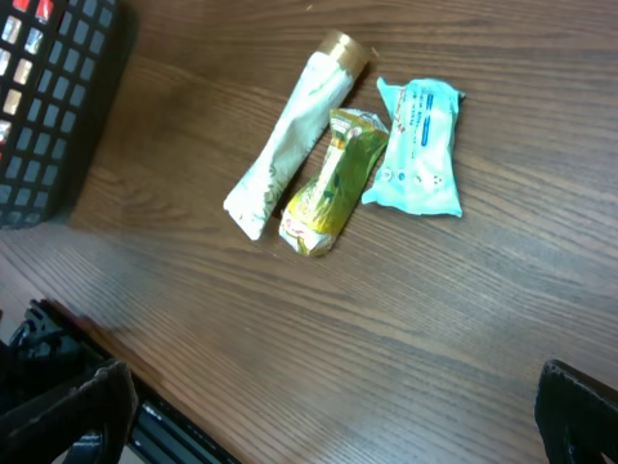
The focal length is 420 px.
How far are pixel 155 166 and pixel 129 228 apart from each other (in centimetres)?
8.7

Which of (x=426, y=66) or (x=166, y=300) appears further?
(x=166, y=300)

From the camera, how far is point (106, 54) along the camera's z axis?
1.842ft

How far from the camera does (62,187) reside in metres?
0.58

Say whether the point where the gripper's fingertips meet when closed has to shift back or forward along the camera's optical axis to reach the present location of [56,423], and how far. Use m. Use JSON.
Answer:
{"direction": "back", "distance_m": 0.022}

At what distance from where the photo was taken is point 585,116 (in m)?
0.32

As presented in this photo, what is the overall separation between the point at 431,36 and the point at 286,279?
277 millimetres

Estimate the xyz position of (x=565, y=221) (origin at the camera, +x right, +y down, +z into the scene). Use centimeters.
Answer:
(20.5, -0.9, 32.0)

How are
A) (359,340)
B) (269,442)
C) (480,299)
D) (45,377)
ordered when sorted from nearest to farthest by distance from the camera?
(480,299) < (359,340) < (269,442) < (45,377)

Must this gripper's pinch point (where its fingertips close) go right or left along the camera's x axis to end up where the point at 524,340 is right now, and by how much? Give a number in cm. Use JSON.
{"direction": "right", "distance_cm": 16.8}

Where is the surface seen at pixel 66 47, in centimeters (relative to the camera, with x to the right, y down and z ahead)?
(-28.9, -22.1, 51.1)

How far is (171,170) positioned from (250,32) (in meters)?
0.19

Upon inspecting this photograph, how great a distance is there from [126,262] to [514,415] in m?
0.47

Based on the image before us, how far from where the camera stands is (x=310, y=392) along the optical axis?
0.41m

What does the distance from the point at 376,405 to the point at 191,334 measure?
0.743 ft

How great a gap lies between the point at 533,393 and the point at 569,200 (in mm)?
156

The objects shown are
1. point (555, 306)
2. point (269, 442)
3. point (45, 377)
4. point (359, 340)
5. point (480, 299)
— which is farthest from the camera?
point (45, 377)

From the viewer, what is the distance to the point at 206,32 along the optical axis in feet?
1.74

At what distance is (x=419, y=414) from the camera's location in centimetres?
35.6

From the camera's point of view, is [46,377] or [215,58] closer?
[46,377]

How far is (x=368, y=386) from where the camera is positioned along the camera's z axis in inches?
14.95

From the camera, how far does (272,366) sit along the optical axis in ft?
1.41

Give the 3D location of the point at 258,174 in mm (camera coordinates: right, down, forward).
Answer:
(-47, -53, 394)

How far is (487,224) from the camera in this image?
1.143 ft

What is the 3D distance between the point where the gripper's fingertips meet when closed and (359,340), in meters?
0.30

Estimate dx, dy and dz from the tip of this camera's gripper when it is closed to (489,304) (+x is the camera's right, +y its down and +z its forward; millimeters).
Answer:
(146, 26, 245)

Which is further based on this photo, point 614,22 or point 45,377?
point 45,377
